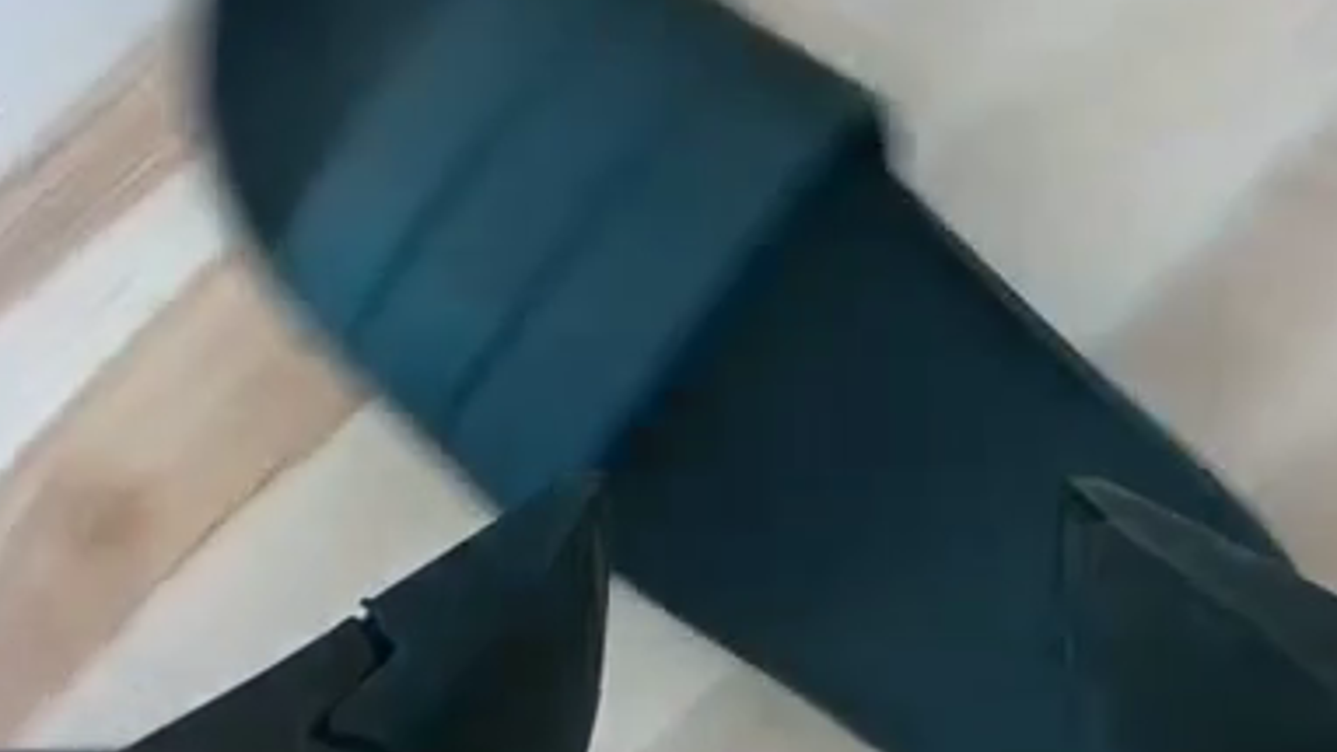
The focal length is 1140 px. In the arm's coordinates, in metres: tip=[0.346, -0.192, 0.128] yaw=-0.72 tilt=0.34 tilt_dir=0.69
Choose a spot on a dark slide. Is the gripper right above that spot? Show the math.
Dark slide: pixel (691, 456)
Where the gripper would land: (759, 422)
Gap right in the image ≈ -0.012 m
Gap up in the image ≈ -0.006 m
Image right, in the arm's axes = (cos(yaw), sin(yaw)) = (cos(-0.72), sin(-0.72)) = (0.752, -0.659)
Image up, in the arm's axes = (-sin(yaw), cos(yaw)) = (0.659, 0.752)
Move = gap right · image right + gap up · image up = -0.012 · (0.752, -0.659) + (-0.006) · (0.659, 0.752) = (-0.013, 0.003) m
Goal = tip + move = (0.346, -0.192) + (-0.013, 0.003) = (0.333, -0.189) m
Length of the move = √((-0.013)² + 0.003²) = 0.013 m
Lined up (within 0.02 m)? 0.013 < 0.02, so yes
